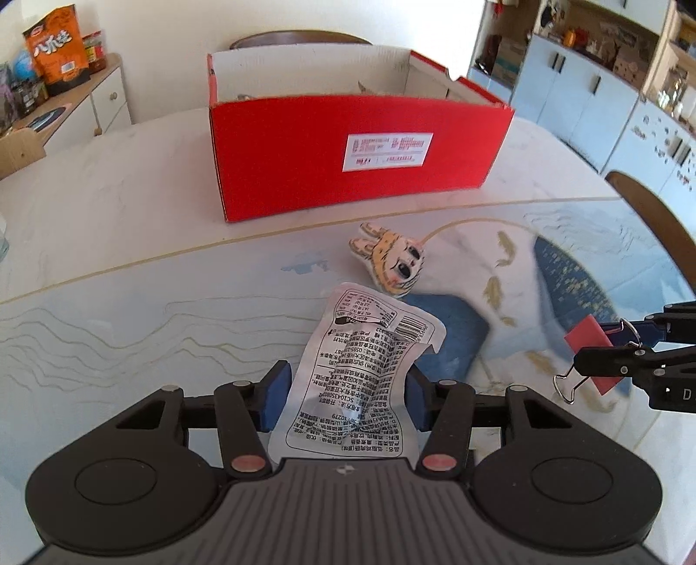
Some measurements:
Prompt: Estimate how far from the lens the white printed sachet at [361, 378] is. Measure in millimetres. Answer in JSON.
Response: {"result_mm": 137}

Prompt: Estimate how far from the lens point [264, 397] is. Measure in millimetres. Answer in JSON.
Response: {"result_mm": 97}

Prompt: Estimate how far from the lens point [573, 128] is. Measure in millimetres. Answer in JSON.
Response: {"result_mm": 1615}

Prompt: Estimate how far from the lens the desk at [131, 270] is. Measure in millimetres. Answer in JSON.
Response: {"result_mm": 223}

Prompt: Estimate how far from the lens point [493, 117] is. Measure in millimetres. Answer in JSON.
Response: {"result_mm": 249}

